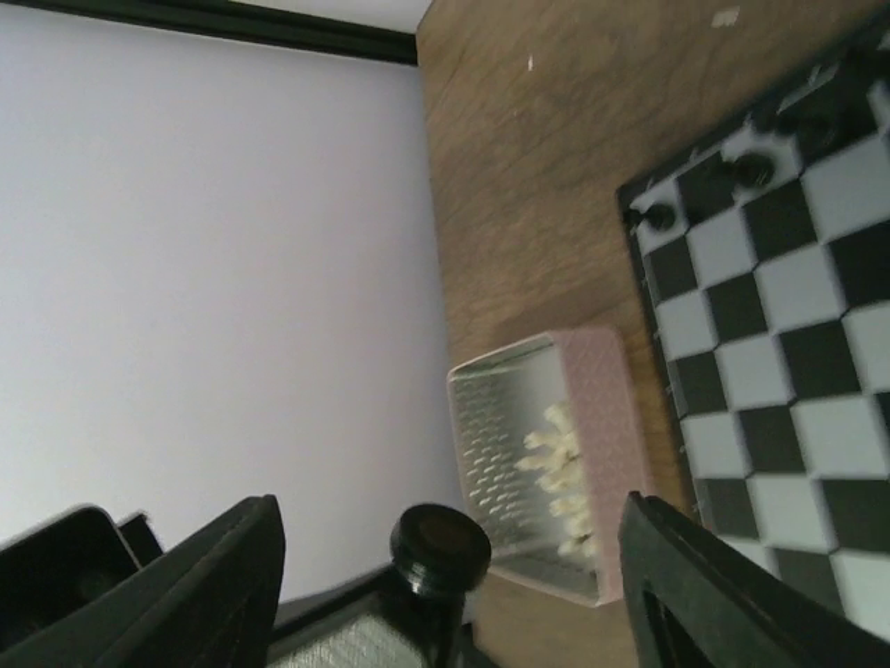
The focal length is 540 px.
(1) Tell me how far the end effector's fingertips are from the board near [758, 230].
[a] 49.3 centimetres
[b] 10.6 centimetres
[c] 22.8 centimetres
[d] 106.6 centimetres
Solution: [c] 22.8 centimetres
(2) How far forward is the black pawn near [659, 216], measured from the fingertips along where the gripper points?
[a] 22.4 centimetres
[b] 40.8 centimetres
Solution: [a] 22.4 centimetres
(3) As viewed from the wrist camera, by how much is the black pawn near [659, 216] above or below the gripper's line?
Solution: 0.5 centimetres up.
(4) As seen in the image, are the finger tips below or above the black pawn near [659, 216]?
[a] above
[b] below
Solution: [b] below
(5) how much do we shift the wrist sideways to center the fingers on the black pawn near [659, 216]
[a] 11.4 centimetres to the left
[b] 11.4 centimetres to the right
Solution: [b] 11.4 centimetres to the right
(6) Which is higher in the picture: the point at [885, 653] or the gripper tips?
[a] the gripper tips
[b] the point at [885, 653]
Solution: [a] the gripper tips
